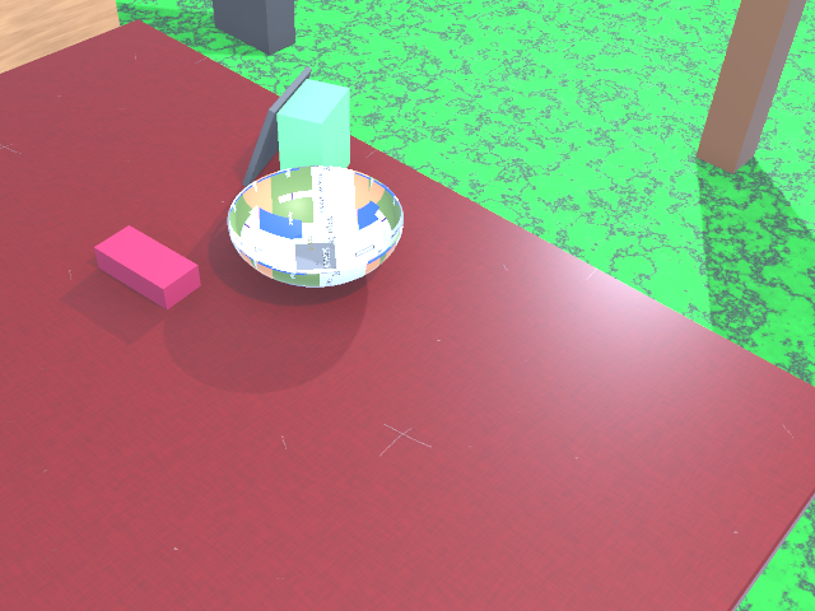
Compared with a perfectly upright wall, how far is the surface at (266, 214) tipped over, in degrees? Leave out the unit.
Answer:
49
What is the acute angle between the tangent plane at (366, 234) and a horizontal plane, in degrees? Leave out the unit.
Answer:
32
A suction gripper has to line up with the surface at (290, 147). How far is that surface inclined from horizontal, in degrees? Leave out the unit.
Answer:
90
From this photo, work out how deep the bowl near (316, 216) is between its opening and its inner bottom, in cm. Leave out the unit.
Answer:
4.1
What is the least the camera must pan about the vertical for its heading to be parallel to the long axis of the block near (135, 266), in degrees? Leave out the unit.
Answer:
55
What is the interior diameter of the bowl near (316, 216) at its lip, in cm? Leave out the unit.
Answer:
13.9
